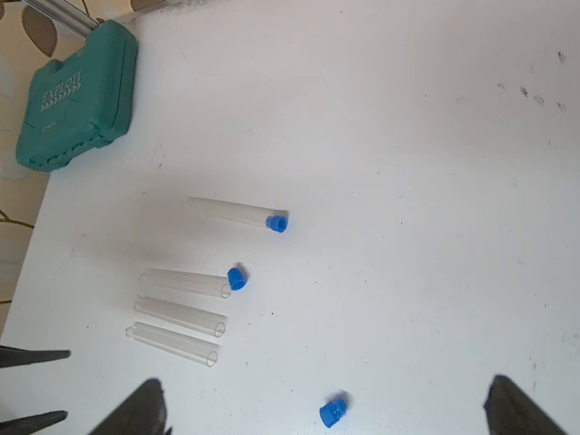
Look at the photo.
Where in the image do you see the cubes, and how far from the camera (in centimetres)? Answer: I can't tell, because I don't see any cubes.
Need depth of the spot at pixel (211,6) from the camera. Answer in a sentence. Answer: In camera coordinates, the spot at pixel (211,6) has a depth of 56.4 cm.
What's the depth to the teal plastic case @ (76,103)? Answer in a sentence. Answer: In camera coordinates, the teal plastic case @ (76,103) has a depth of 61.0 cm.
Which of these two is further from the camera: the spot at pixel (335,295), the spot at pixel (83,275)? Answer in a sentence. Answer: Of the two, the spot at pixel (335,295) and the spot at pixel (83,275), the farther is the spot at pixel (83,275).
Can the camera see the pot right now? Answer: No
